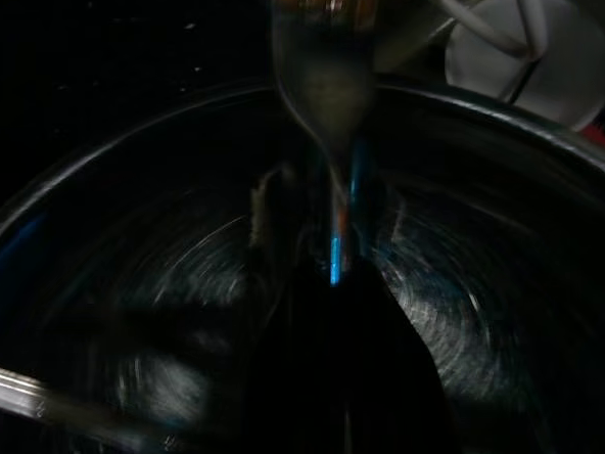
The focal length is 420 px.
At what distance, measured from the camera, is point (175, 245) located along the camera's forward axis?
0.13 m

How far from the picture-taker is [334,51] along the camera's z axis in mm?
90

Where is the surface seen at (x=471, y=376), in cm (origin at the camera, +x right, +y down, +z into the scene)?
(4.7, 4.2, 11.6)

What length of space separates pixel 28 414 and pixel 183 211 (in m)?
0.07

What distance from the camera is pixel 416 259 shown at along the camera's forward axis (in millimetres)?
122

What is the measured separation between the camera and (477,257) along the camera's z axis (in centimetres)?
12.8

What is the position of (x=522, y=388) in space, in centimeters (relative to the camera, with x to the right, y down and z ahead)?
(6.7, 4.9, 12.6)

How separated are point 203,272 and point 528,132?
0.336 ft

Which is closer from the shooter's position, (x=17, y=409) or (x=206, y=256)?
(x=17, y=409)

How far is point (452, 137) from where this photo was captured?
119 millimetres

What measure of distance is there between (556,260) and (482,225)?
22 mm

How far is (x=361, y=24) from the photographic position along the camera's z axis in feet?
0.30

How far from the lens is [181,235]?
13.0cm

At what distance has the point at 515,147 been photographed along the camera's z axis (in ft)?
0.39

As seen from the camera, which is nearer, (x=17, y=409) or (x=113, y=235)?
(x=17, y=409)

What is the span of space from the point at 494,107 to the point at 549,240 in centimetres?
4.3
